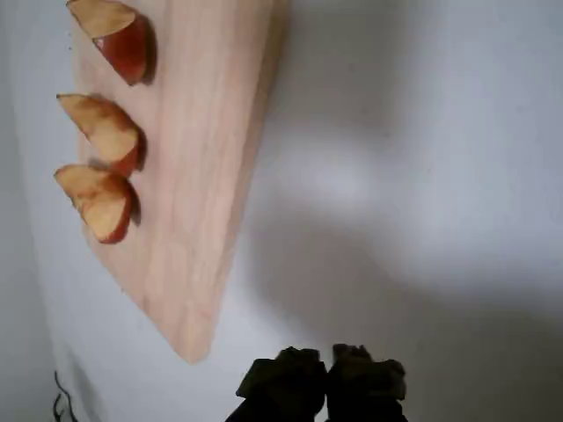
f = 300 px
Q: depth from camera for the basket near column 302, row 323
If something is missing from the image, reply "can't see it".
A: can't see it
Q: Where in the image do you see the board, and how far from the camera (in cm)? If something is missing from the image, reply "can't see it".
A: column 203, row 176, 12.3 cm
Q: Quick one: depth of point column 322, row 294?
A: 11.0 cm
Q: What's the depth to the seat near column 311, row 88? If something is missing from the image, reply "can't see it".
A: can't see it
